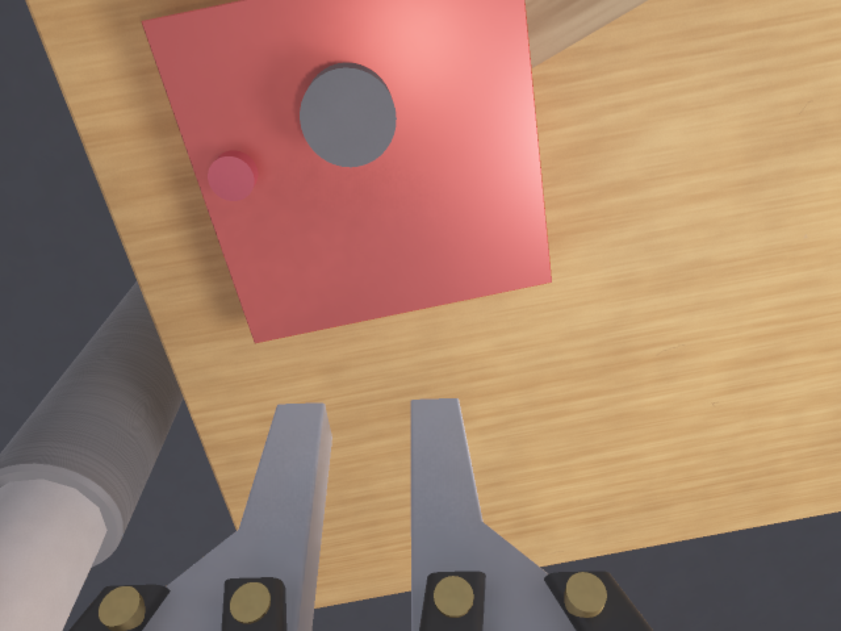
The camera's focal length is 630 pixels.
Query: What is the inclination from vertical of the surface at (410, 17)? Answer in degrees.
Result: approximately 90°
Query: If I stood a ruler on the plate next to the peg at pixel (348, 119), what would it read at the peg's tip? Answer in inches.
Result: approximately 1.0 inches
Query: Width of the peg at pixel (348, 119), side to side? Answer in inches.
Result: approximately 1.6 inches
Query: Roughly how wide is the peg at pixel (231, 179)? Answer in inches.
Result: approximately 0.8 inches
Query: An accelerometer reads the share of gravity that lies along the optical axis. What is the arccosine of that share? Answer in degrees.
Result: approximately 27°
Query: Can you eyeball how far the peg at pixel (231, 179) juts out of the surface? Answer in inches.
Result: approximately 0.5 inches
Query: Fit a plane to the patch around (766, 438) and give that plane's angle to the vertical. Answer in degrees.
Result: approximately 90°
